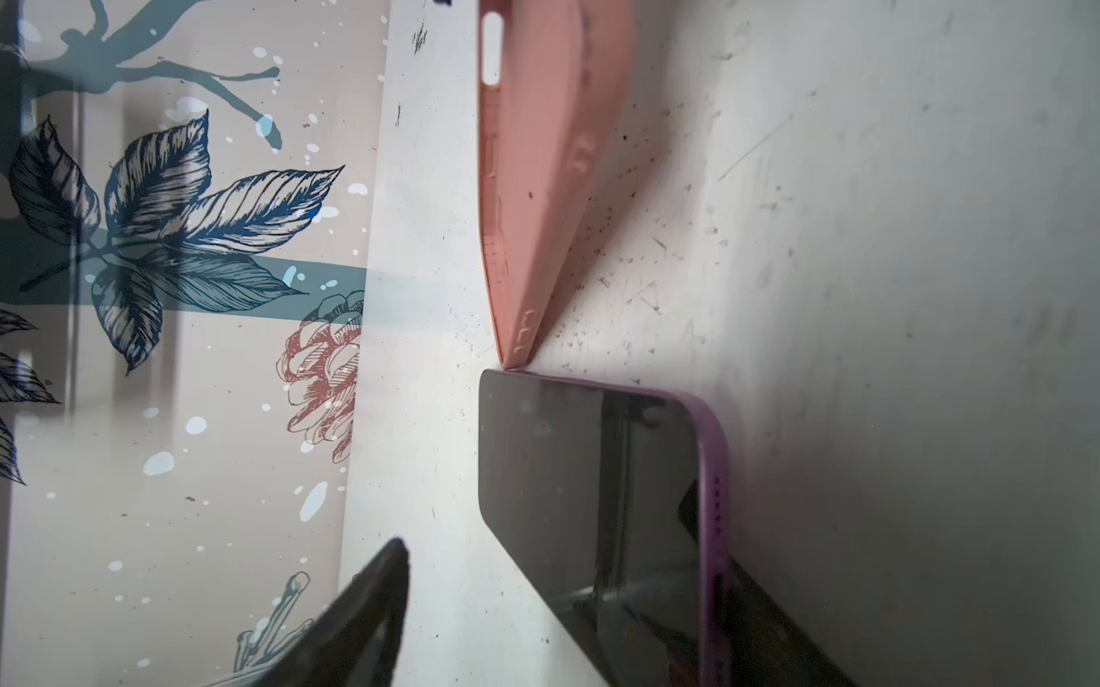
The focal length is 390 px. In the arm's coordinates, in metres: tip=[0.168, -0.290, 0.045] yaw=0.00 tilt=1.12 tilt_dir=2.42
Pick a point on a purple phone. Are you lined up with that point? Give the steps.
Purple phone: at (582, 528)
Where the gripper would land if lowered straight down: (617, 539)
Offset right in the picture: about -0.017 m
Offset up in the picture: about -0.001 m
Picture right, in the arm's axes = (cos(yaw), sin(yaw)) = (cos(0.00), sin(0.00)) = (1.000, 0.000)
Picture up, in the arm's axes = (-sin(yaw), cos(yaw)) = (0.000, 1.000)
Move = offset right * picture right + offset up * picture up = -0.017 * (1.000, 0.000) + (-0.001) * (0.000, 1.000) = (-0.017, -0.001) m
Target = tip + move = (0.168, -0.290) + (-0.017, -0.001) = (0.151, -0.291) m
Length of the move = sqrt((-0.017)^2 + (-0.001)^2) = 0.017 m
Lined up (within 0.02 m)? 0.017 < 0.02, so yes
